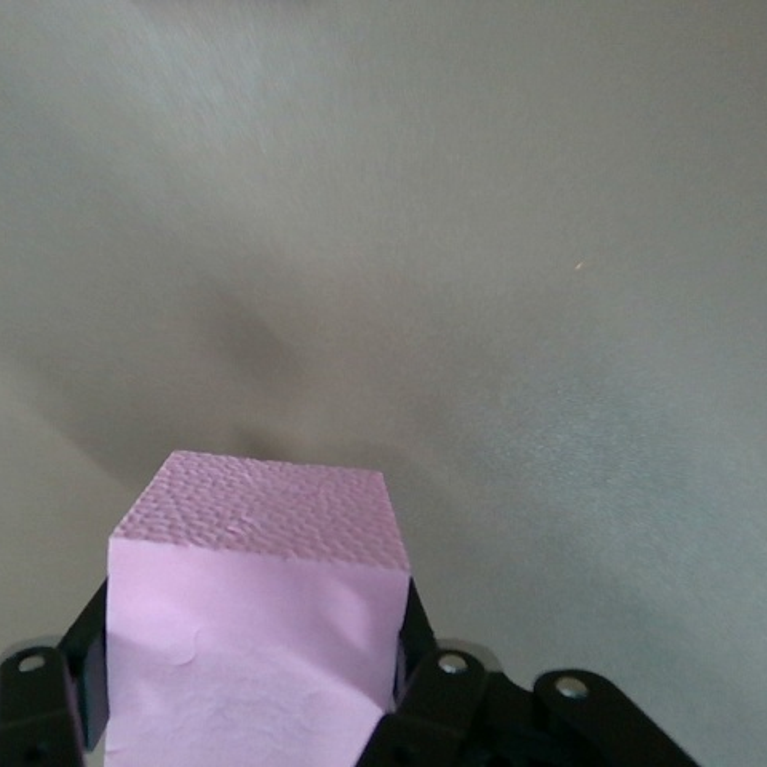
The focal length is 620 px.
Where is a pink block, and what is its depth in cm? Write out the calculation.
Location: (258, 574)
Edges: (109, 609), (403, 612)
Size in pixels = √((403 − 109)² + (612 − 609)²) = 294 px
Physical size ≈ 6.0 cm
Distance = focal length × physical size / size in pixels = 620 × 6.0 / 294 = 12.7 cm
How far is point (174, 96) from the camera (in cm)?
20.9
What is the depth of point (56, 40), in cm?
20.6
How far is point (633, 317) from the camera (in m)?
0.219
